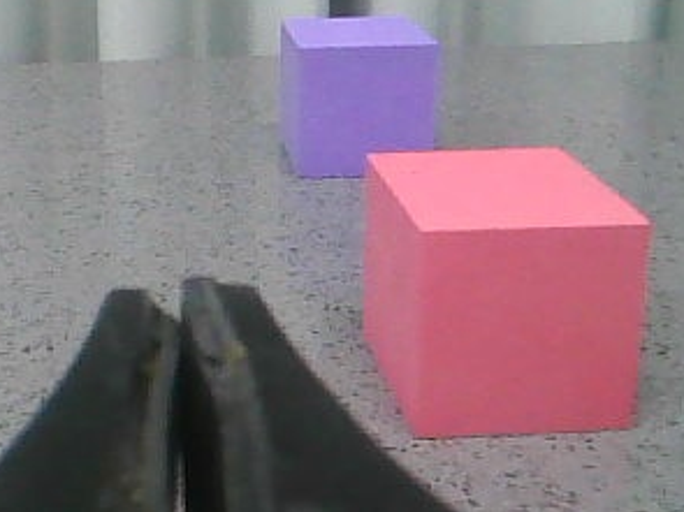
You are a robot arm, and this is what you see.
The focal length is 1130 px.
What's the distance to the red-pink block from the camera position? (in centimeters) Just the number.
29.4
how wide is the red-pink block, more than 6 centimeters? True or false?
True
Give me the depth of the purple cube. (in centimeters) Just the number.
49.5
